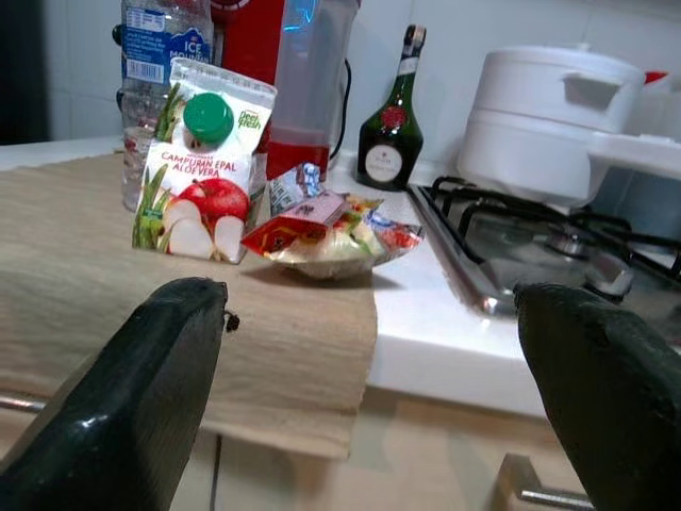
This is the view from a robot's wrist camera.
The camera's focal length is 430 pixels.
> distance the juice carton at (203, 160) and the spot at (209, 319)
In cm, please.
19.8
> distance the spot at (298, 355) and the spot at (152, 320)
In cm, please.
16.6
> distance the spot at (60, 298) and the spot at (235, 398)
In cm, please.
10.9
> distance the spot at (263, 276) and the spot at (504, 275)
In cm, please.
17.8
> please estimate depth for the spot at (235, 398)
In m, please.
0.243
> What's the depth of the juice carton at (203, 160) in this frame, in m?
0.262
